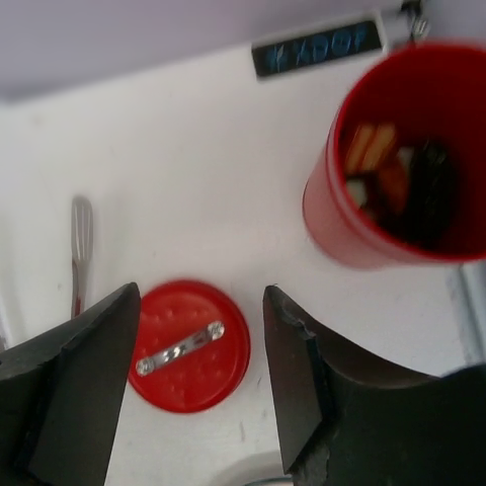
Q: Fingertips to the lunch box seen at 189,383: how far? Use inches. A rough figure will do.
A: 7
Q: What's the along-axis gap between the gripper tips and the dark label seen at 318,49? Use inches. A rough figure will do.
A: 11
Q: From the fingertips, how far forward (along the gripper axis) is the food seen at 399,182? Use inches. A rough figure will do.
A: 5
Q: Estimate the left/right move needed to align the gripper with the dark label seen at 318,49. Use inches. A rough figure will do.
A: right: 4
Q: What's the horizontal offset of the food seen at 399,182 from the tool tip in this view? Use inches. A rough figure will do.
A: right: 5
